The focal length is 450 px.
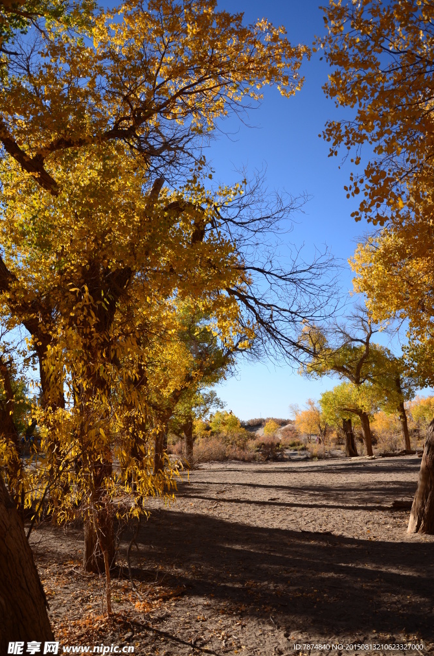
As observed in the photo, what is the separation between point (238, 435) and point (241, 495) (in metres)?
21.1

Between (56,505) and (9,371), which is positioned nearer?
(56,505)

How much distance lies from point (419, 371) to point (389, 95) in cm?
1638

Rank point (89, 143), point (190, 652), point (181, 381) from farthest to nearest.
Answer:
point (181, 381), point (89, 143), point (190, 652)

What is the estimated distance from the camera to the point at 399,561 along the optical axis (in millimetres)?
5984

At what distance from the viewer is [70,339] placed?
4.39 meters

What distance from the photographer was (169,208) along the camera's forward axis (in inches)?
267

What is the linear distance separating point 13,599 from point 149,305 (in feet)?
14.0

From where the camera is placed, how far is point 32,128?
5.89m

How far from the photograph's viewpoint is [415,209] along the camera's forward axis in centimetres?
643

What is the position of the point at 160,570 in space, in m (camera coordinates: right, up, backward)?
(-0.78, -3.33, -6.18)

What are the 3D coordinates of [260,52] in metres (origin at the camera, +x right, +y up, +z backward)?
(0.67, 4.20, -6.85)

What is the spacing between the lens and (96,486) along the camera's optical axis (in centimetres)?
486

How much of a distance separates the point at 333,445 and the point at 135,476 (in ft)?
131

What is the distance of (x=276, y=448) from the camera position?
32.3 metres

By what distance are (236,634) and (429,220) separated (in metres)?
6.04

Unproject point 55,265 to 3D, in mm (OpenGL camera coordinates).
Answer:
(-2278, 880, -6336)

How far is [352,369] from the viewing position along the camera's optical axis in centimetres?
2334

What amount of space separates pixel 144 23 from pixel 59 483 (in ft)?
21.2

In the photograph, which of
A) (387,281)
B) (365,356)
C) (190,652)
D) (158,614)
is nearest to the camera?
(190,652)

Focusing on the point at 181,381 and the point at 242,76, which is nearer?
the point at 242,76

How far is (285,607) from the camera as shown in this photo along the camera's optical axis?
479 cm

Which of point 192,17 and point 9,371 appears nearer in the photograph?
point 192,17
